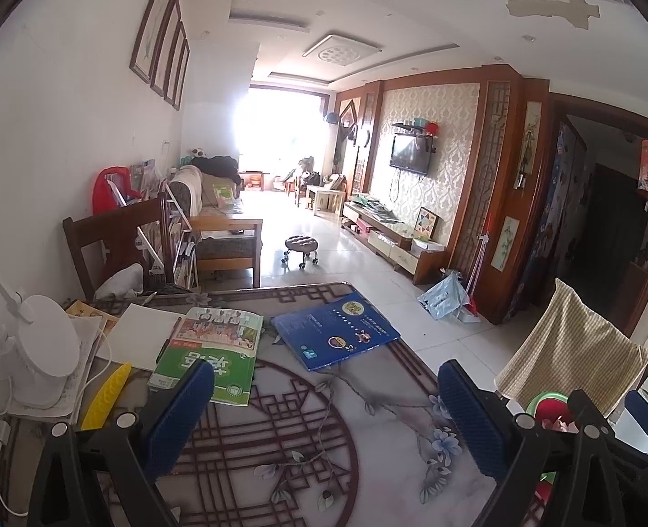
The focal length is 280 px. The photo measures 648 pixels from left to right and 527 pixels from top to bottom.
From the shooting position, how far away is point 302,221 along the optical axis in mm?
4187

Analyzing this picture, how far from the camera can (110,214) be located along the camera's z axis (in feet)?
2.261

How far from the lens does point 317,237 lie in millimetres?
3609

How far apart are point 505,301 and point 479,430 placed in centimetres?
258.8

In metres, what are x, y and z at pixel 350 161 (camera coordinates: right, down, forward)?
(0.453, -1.752, 4.525)

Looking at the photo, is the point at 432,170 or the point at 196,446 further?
the point at 432,170

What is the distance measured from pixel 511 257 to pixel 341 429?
230.0 centimetres

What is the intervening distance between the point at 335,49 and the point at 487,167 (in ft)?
7.139

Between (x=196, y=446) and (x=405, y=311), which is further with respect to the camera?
(x=405, y=311)

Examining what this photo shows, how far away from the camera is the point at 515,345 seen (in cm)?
189.8

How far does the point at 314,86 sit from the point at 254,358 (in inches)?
211.91

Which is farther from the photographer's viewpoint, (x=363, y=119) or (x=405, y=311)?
(x=363, y=119)

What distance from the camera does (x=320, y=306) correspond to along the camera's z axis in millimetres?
697

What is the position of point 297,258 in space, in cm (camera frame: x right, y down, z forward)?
(-26.8, -5.6, 282.0)

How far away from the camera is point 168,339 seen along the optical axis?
1.613 ft

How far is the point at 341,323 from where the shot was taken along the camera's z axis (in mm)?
643

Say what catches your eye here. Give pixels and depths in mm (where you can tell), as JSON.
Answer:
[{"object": "table", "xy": [372, 433], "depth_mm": 380}, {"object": "green textbook", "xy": [209, 356]}, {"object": "blue book", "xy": [335, 334], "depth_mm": 601}, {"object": "yellow toothed strip", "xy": [105, 395], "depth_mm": 308}]

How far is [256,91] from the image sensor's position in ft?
14.077
